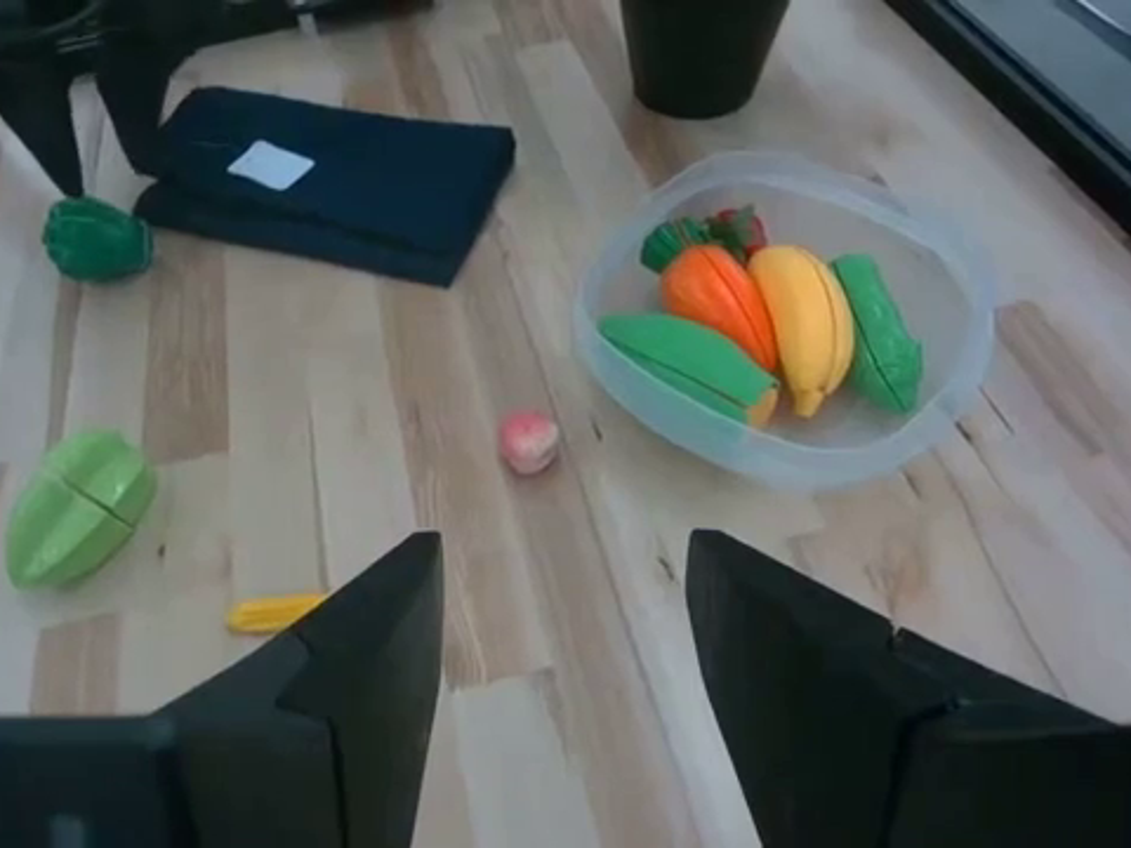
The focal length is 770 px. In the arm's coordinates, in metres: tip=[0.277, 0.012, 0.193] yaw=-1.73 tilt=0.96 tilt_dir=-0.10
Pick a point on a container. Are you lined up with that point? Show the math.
Container: at (830, 213)
Spot straight below the gripper: (575, 801)
Error right in the picture ≈ 0.146 m
Error up in the picture ≈ 0.270 m
Picture right, in the arm's axes = (cos(yaw), sin(yaw)) = (cos(-1.73), sin(-1.73)) = (-0.159, -0.987)
Picture up, in the arm's axes = (-sin(yaw), cos(yaw)) = (0.987, -0.159)
Move = error right × picture right + error up × picture up = 0.146 × (-0.159, -0.987) + 0.270 × (0.987, -0.159) = (0.243, -0.187) m
Goal = tip + move = (0.277, 0.012) + (0.243, -0.187) = (0.520, -0.175) m
Length of the move = √(0.243² + (-0.187)²) = 0.307 m
Lined up (within 0.02 m)? 0.307 ≥ 0.02, so no
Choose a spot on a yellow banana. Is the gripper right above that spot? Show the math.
Yellow banana: at (792, 279)
Spot straight below the gripper: (575, 801)
Error right in the picture ≈ 0.114 m
Error up in the picture ≈ 0.217 m
Picture right, in the arm's axes = (cos(yaw), sin(yaw)) = (cos(-1.73), sin(-1.73)) = (-0.159, -0.987)
Picture up, in the arm's axes = (-sin(yaw), cos(yaw)) = (0.987, -0.159)
Move = error right × picture right + error up × picture up = 0.114 × (-0.159, -0.987) + 0.217 × (0.987, -0.159) = (0.196, -0.147) m
Goal = tip + move = (0.277, 0.012) + (0.196, -0.147) = (0.473, -0.135) m
Length of the move = √(0.196² + (-0.147)²) = 0.245 m
Lined up (within 0.02 m)? 0.245 ≥ 0.02, so no
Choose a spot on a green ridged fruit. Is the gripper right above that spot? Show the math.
Green ridged fruit: at (887, 352)
Spot straight below the gripper: (575, 801)
Error right in the picture ≈ 0.150 m
Error up in the picture ≈ 0.177 m
Picture right, in the arm's axes = (cos(yaw), sin(yaw)) = (cos(-1.73), sin(-1.73)) = (-0.159, -0.987)
Picture up, in the arm's axes = (-sin(yaw), cos(yaw)) = (0.987, -0.159)
Move = error right × picture right + error up × picture up = 0.150 × (-0.159, -0.987) + 0.177 × (0.987, -0.159) = (0.151, -0.176) m
Goal = tip + move = (0.277, 0.012) + (0.151, -0.176) = (0.428, -0.164) m
Length of the move = √(0.151² + (-0.176)²) = 0.232 m
Lined up (within 0.02 m)? 0.232 ≥ 0.02, so no
